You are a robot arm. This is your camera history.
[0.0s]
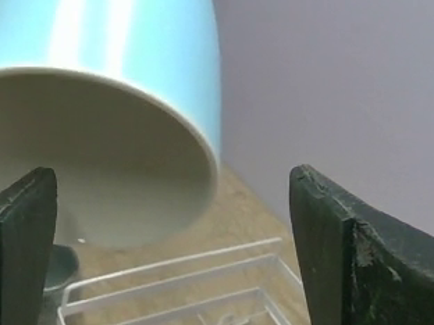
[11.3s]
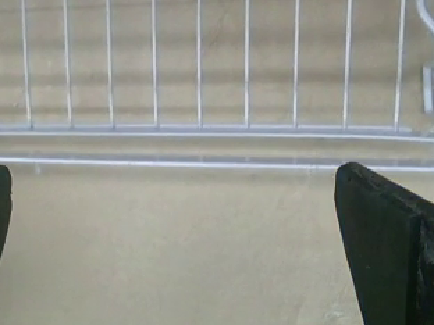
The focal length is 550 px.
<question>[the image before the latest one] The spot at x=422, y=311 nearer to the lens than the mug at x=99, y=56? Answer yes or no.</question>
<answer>yes</answer>
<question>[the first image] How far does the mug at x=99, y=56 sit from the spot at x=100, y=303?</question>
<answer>The distance is about 57.3 centimetres.</answer>
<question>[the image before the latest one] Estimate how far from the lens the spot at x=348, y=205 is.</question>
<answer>The camera is 11.3 centimetres from the spot at x=348, y=205.</answer>
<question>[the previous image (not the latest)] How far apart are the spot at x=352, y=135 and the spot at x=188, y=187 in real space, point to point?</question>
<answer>Close to 62.9 centimetres.</answer>
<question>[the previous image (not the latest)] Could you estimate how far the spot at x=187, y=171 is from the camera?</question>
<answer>I'd estimate 15.5 centimetres.</answer>
